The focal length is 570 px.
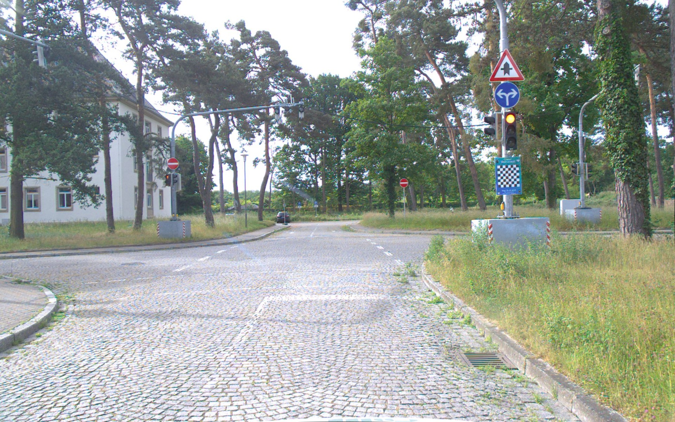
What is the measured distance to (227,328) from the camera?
7471 millimetres

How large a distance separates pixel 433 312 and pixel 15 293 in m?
9.18

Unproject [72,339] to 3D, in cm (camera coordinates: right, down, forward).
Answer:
(-369, 171, 772)

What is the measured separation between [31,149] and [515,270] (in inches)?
922

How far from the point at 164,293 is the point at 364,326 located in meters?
5.57

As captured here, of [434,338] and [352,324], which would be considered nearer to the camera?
[434,338]

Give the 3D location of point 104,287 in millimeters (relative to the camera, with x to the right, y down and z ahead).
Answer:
(-5611, 1795, 13362)

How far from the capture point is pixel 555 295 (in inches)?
276

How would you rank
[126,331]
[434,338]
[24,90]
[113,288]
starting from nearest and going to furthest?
1. [434,338]
2. [126,331]
3. [113,288]
4. [24,90]

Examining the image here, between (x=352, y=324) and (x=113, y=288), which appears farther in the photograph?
(x=113, y=288)

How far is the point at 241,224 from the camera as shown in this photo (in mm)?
42204

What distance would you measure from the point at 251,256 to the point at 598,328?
15.3 m

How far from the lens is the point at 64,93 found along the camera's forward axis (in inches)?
1049

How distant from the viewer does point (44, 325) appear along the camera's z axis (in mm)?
8579

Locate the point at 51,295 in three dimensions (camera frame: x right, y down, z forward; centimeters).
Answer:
(-610, 176, 1190)

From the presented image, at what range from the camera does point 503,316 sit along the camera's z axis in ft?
24.0

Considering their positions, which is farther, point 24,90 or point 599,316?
point 24,90

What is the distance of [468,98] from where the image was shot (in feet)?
117

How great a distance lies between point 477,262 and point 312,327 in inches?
164

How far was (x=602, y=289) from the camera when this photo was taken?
756cm

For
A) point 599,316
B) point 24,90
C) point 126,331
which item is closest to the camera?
point 599,316

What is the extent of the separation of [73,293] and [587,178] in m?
27.1

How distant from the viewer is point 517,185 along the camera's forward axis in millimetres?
45136
